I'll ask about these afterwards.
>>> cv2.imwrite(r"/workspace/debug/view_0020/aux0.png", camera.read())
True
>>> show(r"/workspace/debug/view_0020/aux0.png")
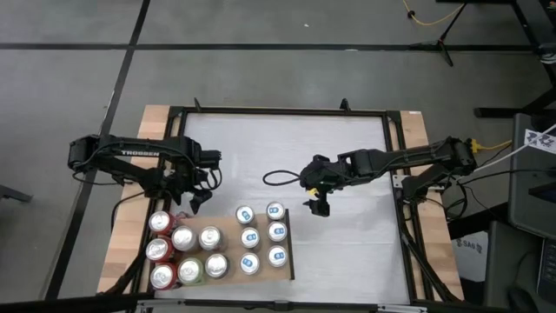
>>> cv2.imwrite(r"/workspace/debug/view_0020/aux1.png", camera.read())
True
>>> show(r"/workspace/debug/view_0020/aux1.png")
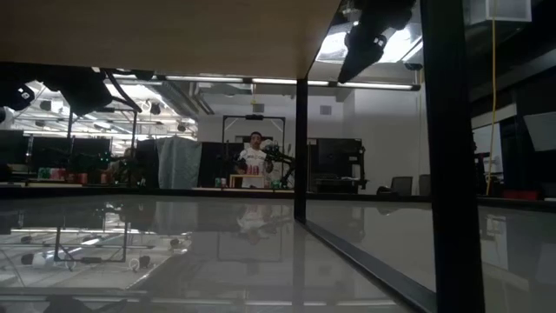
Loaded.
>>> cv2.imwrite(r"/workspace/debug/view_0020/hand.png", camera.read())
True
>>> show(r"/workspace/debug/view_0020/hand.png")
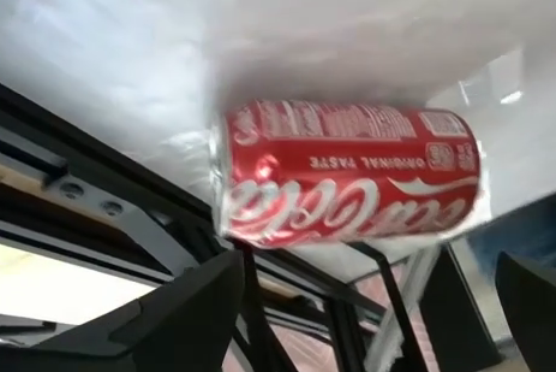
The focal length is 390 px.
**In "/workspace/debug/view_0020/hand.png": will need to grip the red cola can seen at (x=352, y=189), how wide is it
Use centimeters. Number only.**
6.1

